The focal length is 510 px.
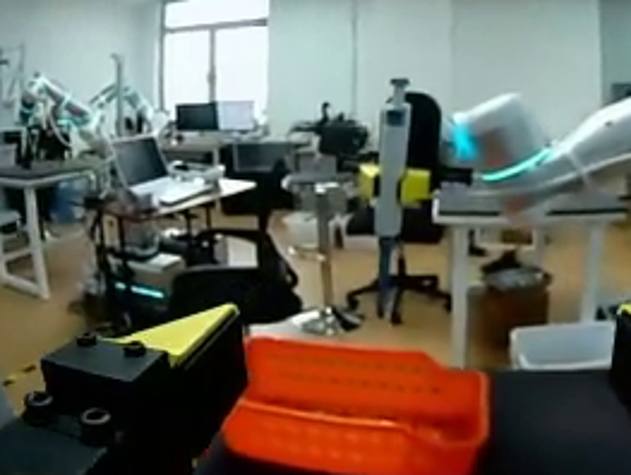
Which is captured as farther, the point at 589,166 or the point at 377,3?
the point at 377,3

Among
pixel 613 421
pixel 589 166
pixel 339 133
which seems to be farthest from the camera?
pixel 339 133

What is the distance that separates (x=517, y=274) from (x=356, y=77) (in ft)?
11.254

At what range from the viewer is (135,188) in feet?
7.031

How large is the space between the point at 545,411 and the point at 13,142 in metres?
5.061

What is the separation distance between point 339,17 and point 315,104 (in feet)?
3.170

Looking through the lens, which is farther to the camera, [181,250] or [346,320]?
[181,250]

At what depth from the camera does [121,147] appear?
7.134 ft

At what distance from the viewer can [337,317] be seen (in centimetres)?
271.3

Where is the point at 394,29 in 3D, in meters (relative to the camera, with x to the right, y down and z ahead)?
(0.786, -2.139, 4.916)

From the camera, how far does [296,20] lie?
17.023 feet

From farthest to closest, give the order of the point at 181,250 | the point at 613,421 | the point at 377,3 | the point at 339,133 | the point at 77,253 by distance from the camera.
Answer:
the point at 377,3 > the point at 77,253 > the point at 181,250 > the point at 339,133 > the point at 613,421

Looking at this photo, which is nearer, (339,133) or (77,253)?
(339,133)

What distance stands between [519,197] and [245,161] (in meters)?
4.954

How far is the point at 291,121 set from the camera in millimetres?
5482

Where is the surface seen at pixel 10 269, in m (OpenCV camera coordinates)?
(-2.274, 0.361, 3.308)

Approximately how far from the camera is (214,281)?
64.18 inches

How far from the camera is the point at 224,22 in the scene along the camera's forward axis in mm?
5523

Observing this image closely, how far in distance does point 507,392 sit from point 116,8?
20.566 ft

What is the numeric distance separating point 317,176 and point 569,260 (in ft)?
6.450

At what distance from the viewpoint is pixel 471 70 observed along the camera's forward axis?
15.770ft

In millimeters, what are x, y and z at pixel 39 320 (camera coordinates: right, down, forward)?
(-1567, 536, 2565)

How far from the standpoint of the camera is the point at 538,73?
462.8 cm
